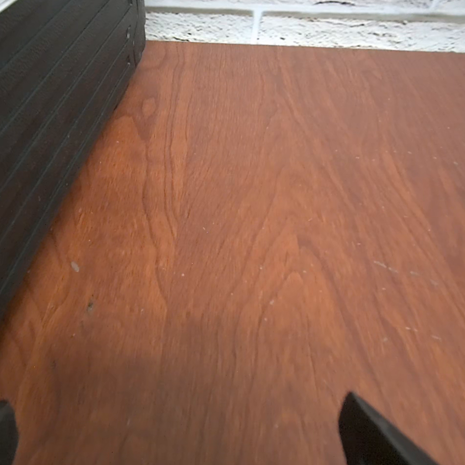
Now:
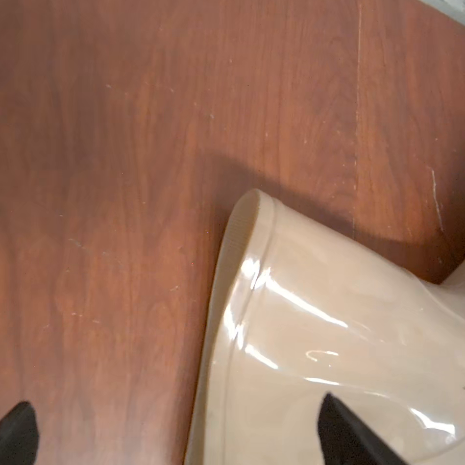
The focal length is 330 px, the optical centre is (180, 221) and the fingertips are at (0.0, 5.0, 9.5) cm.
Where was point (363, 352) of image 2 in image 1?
out of view
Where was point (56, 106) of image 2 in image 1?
[324, 174]
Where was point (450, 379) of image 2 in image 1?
out of view
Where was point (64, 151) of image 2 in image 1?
[341, 200]
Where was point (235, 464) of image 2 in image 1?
out of view
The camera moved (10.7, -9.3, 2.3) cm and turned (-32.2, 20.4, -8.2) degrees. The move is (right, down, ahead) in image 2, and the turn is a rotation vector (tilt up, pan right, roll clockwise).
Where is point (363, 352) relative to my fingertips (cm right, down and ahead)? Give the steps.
Match in image 1: out of view, so can't triangulate
Depth ~ 19.3 cm
Right of the camera ~ 10.8 cm
Down from the camera ~ 7.2 cm
From the fingertips = (right, down, depth) - fingertips = (10.8, 7.2, 19.3) - (0.0, 5.0, 9.5) = (10.8, 2.2, 9.8) cm
Would closing now pinch that exact spot? no
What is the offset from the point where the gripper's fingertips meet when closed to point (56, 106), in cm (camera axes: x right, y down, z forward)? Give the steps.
Match in image 1: (324, 174)
Lens distortion: small
Corrected for the turn = (324, 174) rotated by (32.2, -20.4, 8.2) degrees = (235, -23)
Disparity in x = 235 - 56 = 179 px
Pixels from centre = 235 - 180 = 55 px
Depth = (focal length * move right - pixels from centre * move ahead) / disparity = (330 * 10.7 - 55 * 2.3) / 179 = (3531 - 126.5) / 179 = 3404.5 / 179 = 19.0 cm
Right of the camera ~ -7.1 cm
Down from the camera ~ -6.2 cm
From the fingertips = (right, down, depth) - fingertips = (-7.1, -6.2, 19.0) - (0.0, 5.0, 9.5) = (-7.1, -11.2, 9.5) cm
Would closing now pinch that exact spot? no
